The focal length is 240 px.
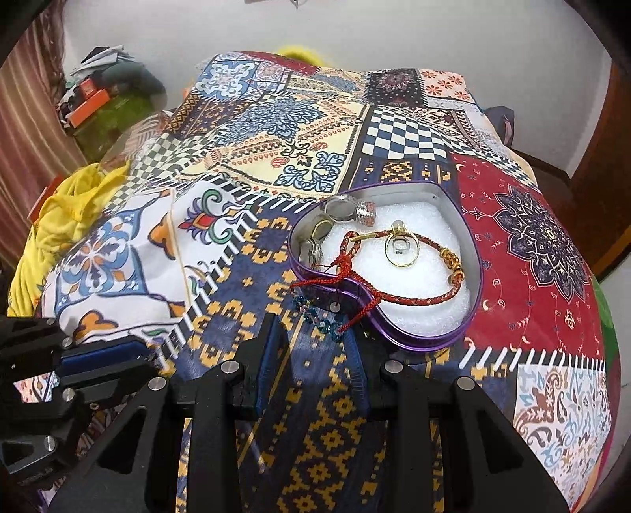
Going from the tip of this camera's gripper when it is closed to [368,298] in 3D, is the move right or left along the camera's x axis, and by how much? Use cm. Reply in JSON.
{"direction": "right", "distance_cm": 2.5}

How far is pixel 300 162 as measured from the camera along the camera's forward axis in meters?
0.21

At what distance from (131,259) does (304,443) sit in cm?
16.0

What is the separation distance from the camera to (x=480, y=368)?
0.296ft

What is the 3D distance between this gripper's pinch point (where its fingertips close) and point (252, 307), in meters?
0.04

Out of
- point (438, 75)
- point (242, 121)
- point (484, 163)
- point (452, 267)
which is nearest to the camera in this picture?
point (452, 267)

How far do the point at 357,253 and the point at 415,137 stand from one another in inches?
7.08

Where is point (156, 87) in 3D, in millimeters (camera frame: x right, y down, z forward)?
(-984, -1138, 1057)

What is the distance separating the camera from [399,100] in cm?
43.6

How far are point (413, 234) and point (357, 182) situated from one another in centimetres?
7.9

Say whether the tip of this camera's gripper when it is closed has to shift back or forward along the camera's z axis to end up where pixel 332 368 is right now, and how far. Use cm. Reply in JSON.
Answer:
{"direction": "back", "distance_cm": 1.8}

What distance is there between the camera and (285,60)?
1.675ft

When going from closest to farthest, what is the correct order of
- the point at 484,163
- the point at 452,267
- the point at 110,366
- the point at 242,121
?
the point at 110,366 → the point at 452,267 → the point at 484,163 → the point at 242,121

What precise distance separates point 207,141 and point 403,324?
30.7 centimetres

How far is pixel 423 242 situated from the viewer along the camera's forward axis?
0.405ft

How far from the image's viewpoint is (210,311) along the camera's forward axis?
13.7 cm

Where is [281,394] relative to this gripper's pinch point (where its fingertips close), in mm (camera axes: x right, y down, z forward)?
(-14, 28, -23)

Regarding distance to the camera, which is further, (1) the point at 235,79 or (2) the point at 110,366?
(1) the point at 235,79

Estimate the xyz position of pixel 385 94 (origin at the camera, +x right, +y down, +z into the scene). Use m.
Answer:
(0.187, -0.394, 0.460)

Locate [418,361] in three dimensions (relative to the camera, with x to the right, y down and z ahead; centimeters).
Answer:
(5.4, 4.9, 10.3)

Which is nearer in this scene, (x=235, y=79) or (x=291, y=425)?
(x=291, y=425)

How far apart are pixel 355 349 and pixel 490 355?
77 mm

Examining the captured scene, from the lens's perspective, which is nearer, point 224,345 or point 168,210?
point 224,345

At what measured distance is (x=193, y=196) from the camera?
0.567ft

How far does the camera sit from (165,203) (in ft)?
0.59

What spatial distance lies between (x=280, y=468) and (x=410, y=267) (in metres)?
0.12

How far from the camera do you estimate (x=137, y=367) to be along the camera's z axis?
0.08m
